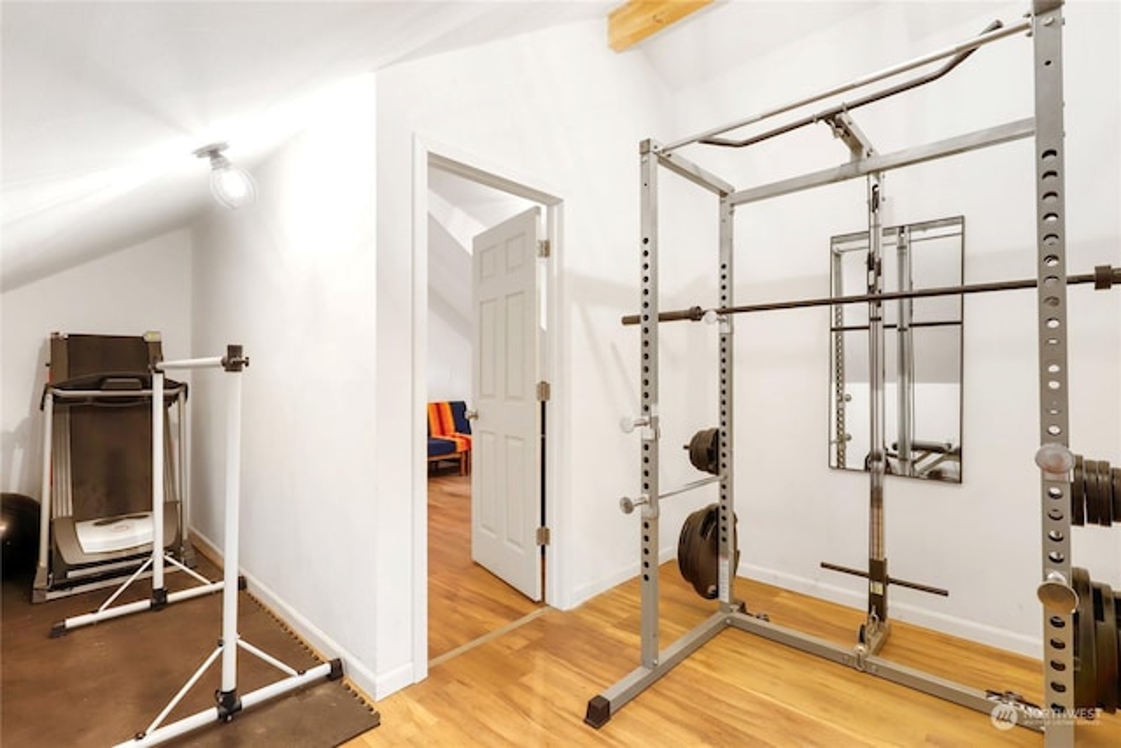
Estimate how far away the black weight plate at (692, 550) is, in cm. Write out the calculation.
Opposite edges: (702, 509), (698, 592)
Physical span ≈ 37.6 cm
Span in pixels = √((702 - 698)² + (592 - 509)²) = 83 px
Focal length ≈ 520 px
Depth = focal length × physical span / span in pixels = 520 × 37.6 / 83 = 235.6 cm
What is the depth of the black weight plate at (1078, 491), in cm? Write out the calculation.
Opposite edges: (1076, 454), (1078, 526)
Physical span ≈ 17.5 cm
Span in pixels = √((1078 - 1076)² + (526 - 454)²) = 72 px
Depth = focal length × physical span / span in pixels = 520 × 17.5 / 72 = 126.4 cm
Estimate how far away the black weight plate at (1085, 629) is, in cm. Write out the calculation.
Opposite edges: (1082, 568), (1085, 709)
Physical span ≈ 33.9 cm
Span in pixels = √((1085 - 1082)² + (709 - 568)²) = 141 px
Depth = focal length × physical span / span in pixels = 520 × 33.9 / 141 = 125.0 cm
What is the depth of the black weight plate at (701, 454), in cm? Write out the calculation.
Opposite edges: (710, 427), (710, 474)
Physical span ≈ 22.1 cm
Span in pixels = 474 - 427 = 47 px
Depth = focal length × physical span / span in pixels = 520 × 22.1 / 47 = 244.5 cm
